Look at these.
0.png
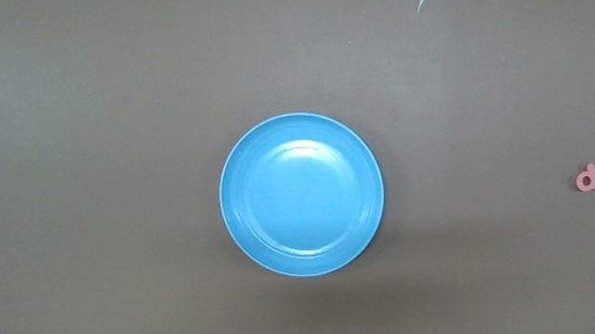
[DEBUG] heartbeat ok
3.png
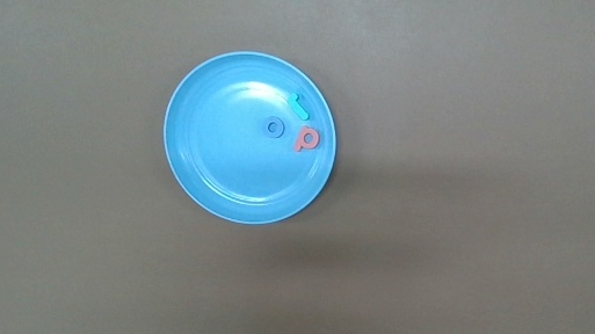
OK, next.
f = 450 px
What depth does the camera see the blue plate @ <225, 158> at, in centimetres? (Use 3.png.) 53.8
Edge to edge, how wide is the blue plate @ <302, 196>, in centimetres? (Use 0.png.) 19.8
